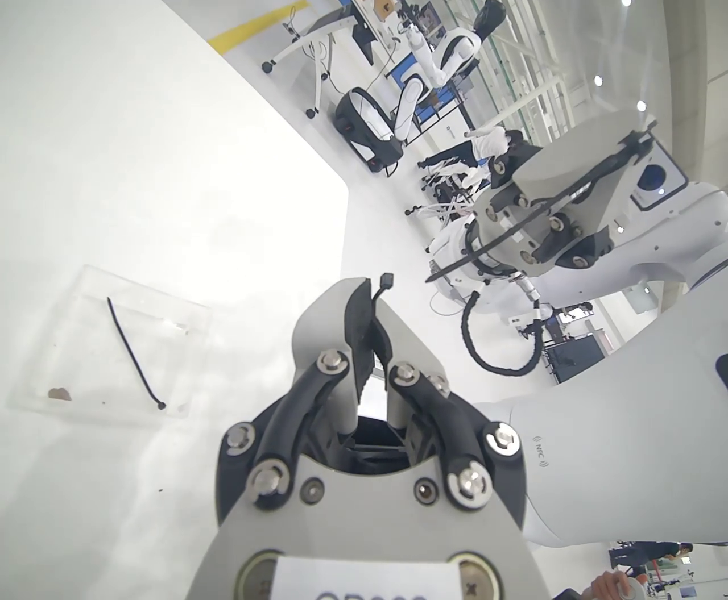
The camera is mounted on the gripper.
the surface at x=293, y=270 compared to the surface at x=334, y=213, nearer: the surface at x=293, y=270
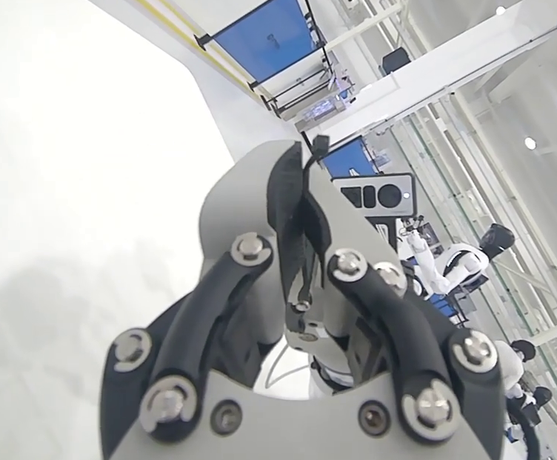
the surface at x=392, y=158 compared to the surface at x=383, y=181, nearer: the surface at x=383, y=181
